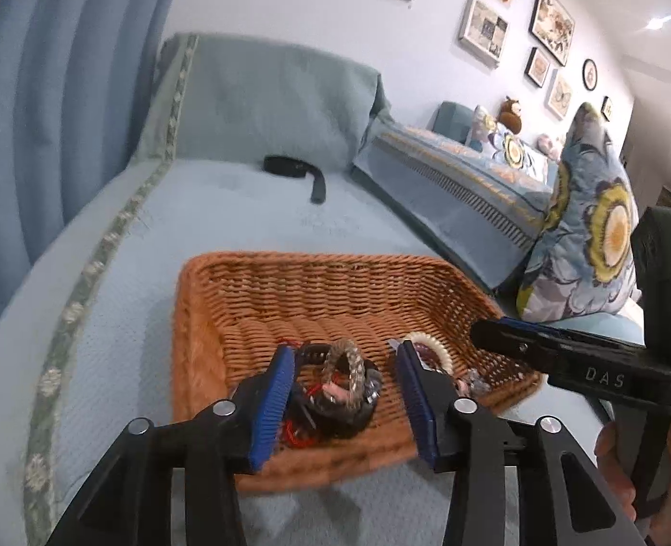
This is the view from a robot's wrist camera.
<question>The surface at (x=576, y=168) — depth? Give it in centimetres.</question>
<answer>around 32.8 centimetres</answer>
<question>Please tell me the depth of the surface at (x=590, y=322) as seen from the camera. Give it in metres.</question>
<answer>around 0.366 metres</answer>
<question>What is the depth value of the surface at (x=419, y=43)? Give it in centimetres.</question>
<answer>around 98.5 centimetres</answer>
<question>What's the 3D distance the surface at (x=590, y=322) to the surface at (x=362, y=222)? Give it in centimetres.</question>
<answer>around 49.4 centimetres</answer>
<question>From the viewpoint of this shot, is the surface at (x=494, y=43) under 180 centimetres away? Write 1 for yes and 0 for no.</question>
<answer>1</answer>
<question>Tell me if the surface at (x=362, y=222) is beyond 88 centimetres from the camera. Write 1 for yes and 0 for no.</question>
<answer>0</answer>
